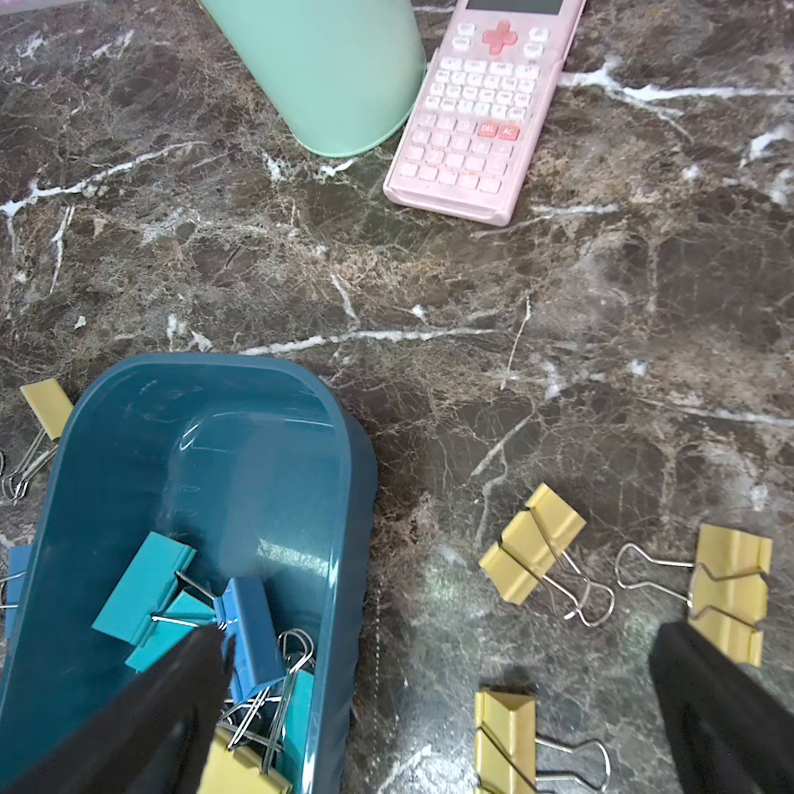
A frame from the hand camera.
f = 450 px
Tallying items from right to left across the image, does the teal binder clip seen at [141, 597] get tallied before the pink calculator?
no
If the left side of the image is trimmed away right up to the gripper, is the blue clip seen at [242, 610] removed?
yes
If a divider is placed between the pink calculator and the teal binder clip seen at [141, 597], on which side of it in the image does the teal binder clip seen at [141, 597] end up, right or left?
left
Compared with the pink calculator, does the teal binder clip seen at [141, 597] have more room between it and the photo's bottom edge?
no
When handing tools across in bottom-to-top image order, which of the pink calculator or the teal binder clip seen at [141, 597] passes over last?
the pink calculator
